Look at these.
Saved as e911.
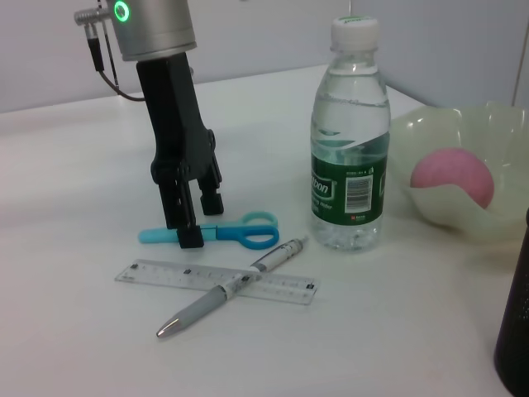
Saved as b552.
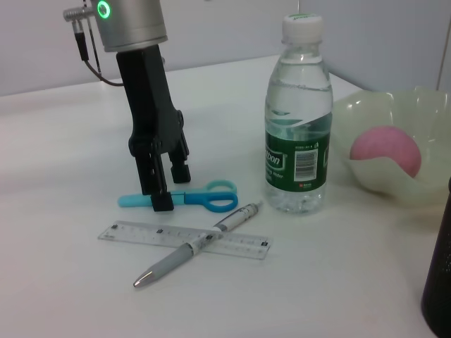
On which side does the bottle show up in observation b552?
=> right
